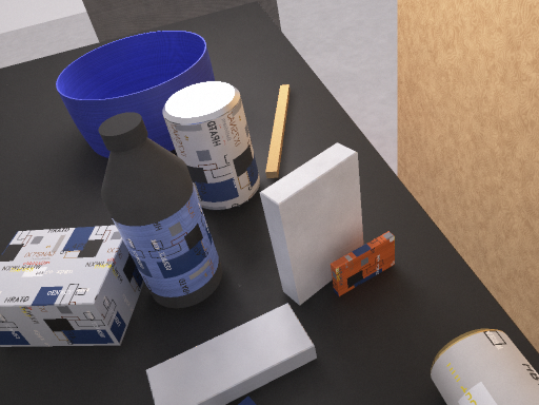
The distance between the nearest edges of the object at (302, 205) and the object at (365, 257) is 10 mm.
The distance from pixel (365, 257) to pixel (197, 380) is 153 mm.
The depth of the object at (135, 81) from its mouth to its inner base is 85 mm.
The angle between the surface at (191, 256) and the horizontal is 90°.
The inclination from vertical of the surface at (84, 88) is 2°.
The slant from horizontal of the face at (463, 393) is 54°.
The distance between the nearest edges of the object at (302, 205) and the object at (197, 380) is 11 mm.
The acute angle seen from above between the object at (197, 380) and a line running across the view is 24°.
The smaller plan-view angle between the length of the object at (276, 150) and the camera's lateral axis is 84°.
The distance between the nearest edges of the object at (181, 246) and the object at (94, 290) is 6 mm.
